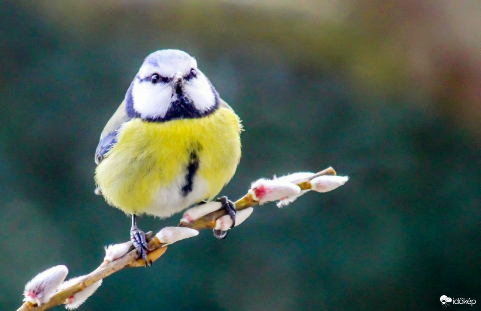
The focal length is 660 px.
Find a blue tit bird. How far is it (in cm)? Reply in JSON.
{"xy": [167, 143], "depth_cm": 27.1}
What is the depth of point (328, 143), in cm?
39.1
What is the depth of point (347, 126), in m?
0.392
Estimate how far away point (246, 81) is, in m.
0.390
